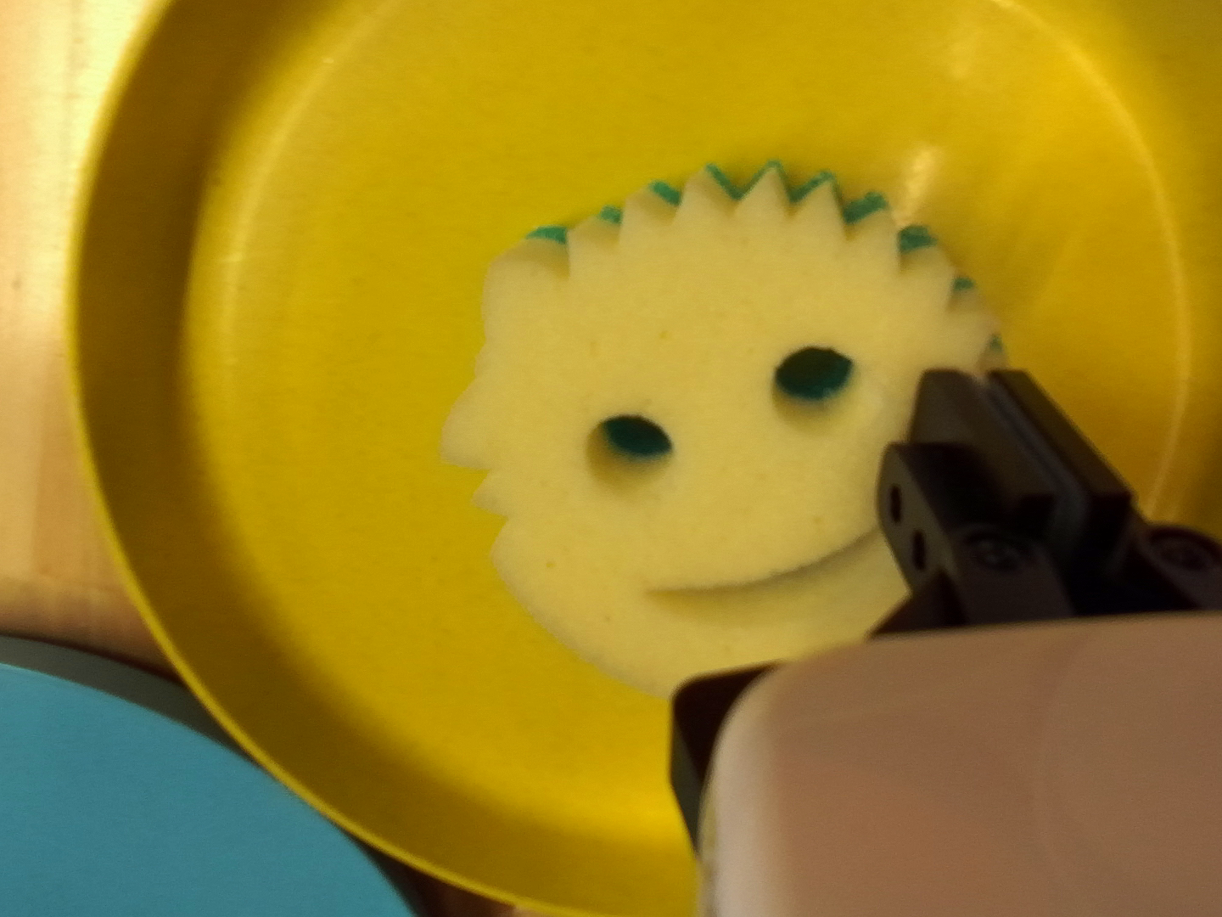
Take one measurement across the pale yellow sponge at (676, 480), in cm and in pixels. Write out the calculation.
Actual span ≈ 9.8 cm
Edge pixels: (599, 667), (800, 183)
Span in pixels = sqrt((800 - 599)^2 + (667 - 183)^2) = 524 px
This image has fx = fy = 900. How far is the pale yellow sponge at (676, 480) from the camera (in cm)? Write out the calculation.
Distance = focal length * actual span / span in pixels = 900 * 9.8 / 524 = 16.8 cm
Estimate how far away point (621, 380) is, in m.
0.157
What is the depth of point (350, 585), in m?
0.216
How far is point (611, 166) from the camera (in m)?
0.181
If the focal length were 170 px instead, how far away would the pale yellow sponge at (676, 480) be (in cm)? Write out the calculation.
Distance = focal length * actual span / span in pixels = 170 * 9.8 / 524 = 3.2 cm
